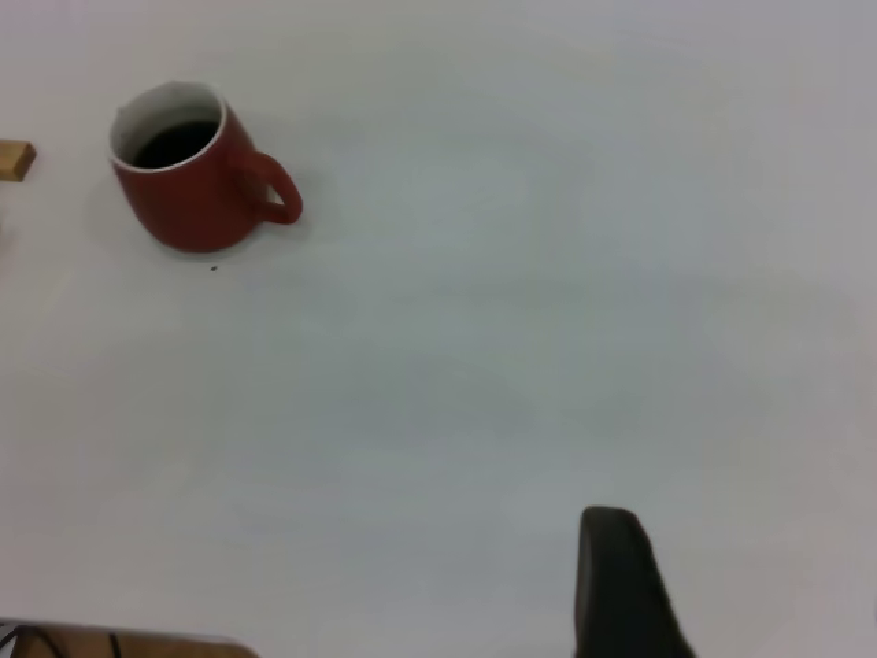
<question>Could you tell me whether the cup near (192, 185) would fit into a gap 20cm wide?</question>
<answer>Yes</answer>
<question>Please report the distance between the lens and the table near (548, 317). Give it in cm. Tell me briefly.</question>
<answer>The camera is separated from the table near (548, 317) by 54.7cm.</answer>
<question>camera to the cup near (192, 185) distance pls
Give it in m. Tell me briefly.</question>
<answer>Seen from the camera, the cup near (192, 185) lies at a depth of 0.536m.</answer>
